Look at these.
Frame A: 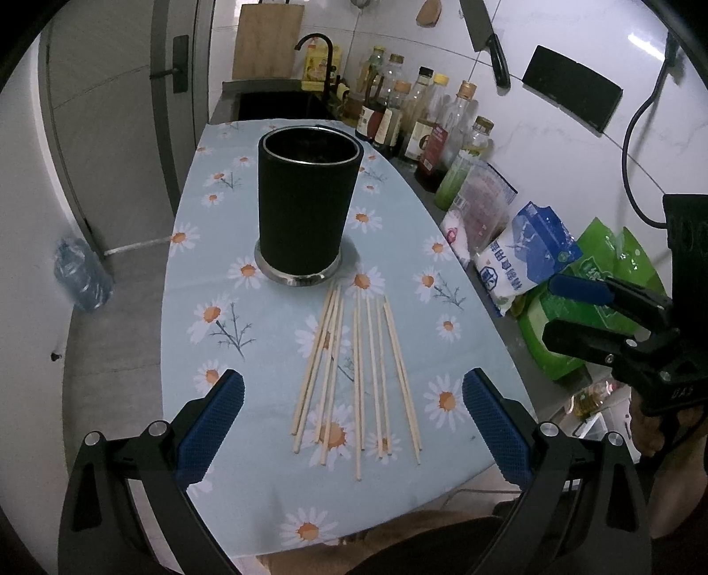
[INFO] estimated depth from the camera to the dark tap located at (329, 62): 78.0 centimetres
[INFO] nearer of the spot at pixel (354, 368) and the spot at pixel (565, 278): the spot at pixel (565, 278)
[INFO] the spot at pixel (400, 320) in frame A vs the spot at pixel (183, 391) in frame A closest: the spot at pixel (183, 391) in frame A
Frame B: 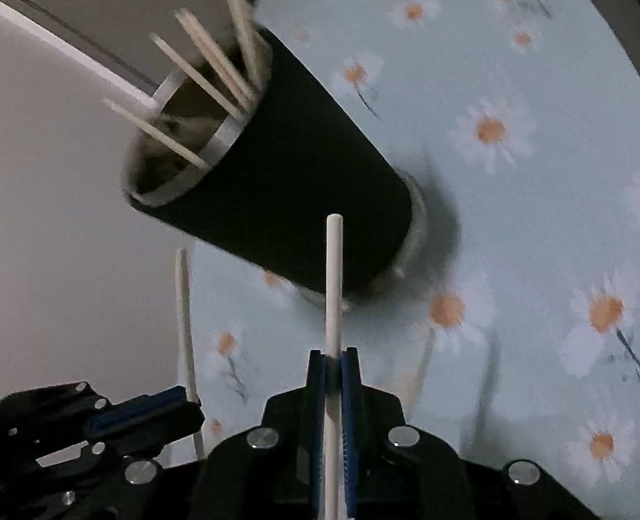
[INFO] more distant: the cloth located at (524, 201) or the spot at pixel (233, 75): the cloth located at (524, 201)
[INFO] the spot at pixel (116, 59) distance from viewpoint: 129.6 centimetres
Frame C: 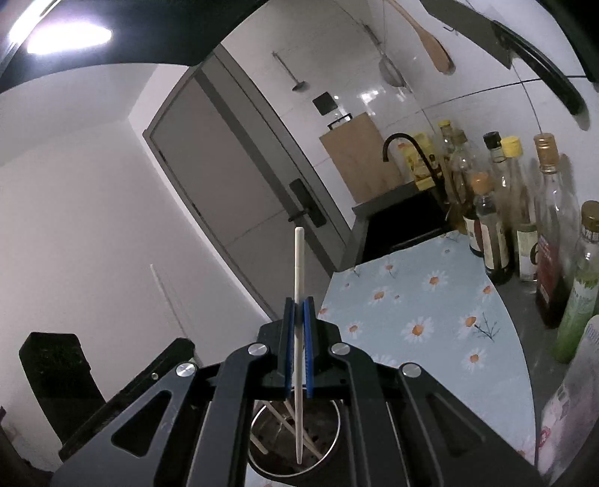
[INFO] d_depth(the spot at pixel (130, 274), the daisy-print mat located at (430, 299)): 66.5 centimetres
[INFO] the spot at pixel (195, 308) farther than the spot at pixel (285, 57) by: 55.1 centimetres
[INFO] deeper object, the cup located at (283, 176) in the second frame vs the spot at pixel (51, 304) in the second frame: the spot at pixel (51, 304) in the second frame
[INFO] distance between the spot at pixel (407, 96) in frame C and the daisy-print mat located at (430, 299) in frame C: 84.7 centimetres
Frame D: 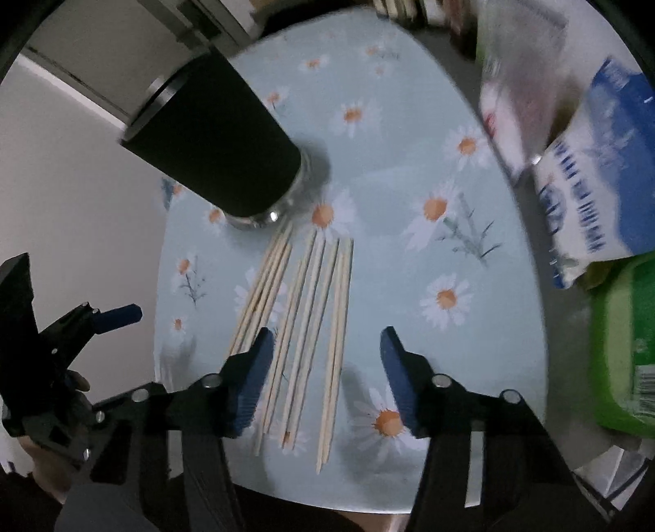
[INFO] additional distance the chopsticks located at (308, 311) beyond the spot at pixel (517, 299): 7.4 centimetres
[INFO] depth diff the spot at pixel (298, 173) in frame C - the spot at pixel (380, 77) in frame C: 39.5 centimetres
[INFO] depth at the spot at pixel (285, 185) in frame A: 23.3 centimetres
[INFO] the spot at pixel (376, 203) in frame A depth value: 47.2 centimetres
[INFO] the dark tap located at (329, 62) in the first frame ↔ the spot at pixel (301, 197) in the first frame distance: 99.0 centimetres
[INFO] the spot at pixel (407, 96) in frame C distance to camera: 74.5 centimetres
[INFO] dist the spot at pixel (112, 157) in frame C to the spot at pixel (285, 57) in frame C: 127.0 centimetres
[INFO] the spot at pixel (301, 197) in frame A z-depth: 24.2 centimetres
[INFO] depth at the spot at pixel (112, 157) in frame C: 109.3 centimetres
